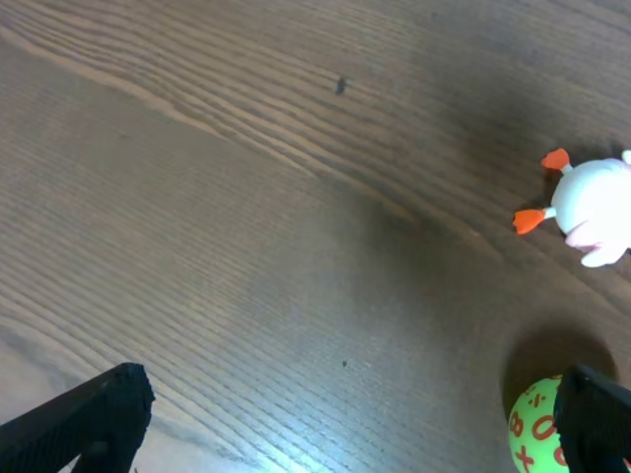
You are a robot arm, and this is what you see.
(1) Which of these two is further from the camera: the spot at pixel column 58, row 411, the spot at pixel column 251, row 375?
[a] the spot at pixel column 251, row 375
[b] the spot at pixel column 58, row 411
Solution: a
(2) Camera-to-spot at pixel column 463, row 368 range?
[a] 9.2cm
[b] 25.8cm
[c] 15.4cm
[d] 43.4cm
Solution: b
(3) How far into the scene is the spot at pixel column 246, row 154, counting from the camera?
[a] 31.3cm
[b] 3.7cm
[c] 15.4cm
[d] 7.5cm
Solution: a
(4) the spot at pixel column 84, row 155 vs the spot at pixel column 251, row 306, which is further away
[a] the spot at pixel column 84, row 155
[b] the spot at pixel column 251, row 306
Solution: a
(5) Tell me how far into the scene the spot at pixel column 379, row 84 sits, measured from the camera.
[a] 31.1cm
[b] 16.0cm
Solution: a
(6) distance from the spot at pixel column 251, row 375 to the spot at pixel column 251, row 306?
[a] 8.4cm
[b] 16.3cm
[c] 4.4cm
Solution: c
